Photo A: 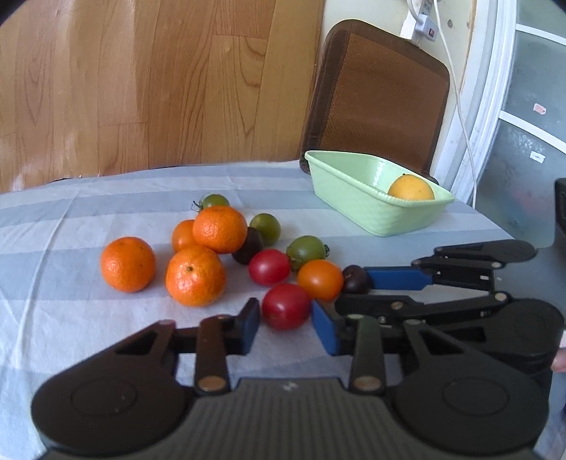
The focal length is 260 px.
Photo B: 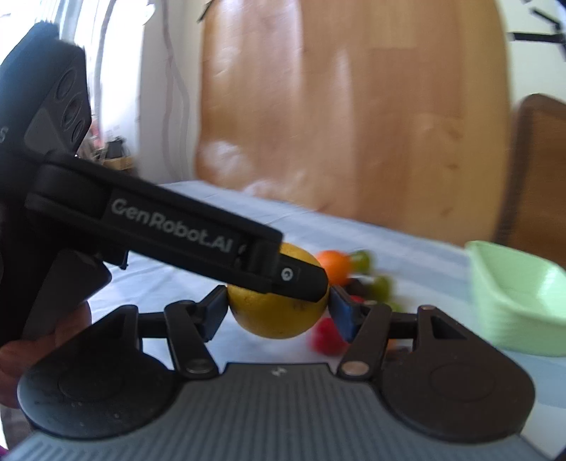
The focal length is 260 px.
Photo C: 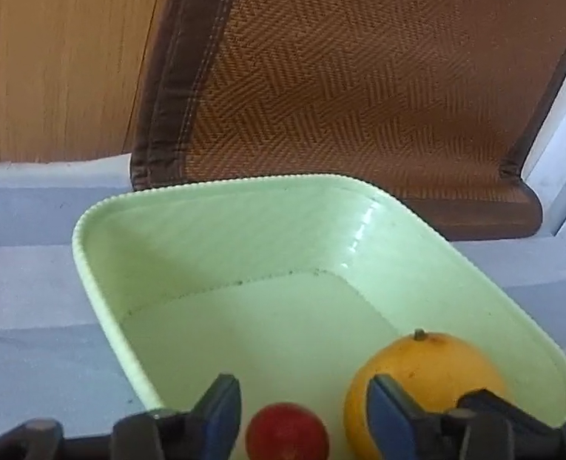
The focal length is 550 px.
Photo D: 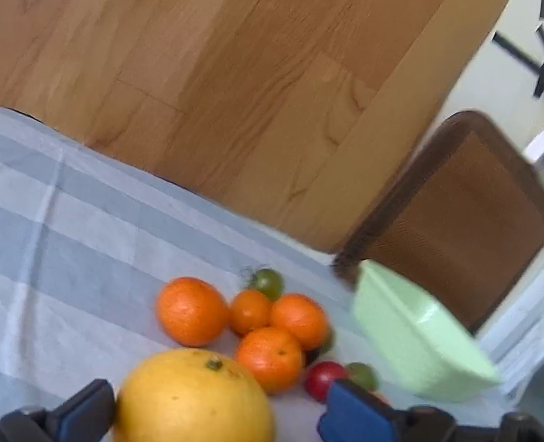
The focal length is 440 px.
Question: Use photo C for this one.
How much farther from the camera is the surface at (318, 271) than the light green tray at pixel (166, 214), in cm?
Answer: That's about 6.7 cm.

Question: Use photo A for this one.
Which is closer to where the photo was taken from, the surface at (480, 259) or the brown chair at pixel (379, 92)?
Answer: The surface at (480, 259) is the nearer one.

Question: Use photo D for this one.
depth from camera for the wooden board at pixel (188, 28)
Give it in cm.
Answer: It's about 43.0 cm away.

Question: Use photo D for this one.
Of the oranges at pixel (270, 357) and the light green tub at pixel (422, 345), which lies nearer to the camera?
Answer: The closer one is the oranges.

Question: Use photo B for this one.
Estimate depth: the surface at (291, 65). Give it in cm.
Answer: I'd estimate 48.9 cm.

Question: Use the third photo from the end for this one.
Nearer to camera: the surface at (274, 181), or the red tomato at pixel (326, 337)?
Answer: The red tomato at pixel (326, 337) is nearer the lens.

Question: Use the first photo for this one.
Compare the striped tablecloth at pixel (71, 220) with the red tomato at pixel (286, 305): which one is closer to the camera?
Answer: Looks like the red tomato.

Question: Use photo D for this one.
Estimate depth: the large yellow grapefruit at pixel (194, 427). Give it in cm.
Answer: Approximately 12.2 cm.

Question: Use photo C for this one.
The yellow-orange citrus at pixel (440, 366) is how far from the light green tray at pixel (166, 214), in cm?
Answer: 12.8 cm

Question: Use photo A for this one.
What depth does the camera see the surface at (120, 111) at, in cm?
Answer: I'd say 30.5 cm.

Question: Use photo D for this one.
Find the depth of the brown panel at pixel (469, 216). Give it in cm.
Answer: Roughly 61.1 cm from the viewpoint.

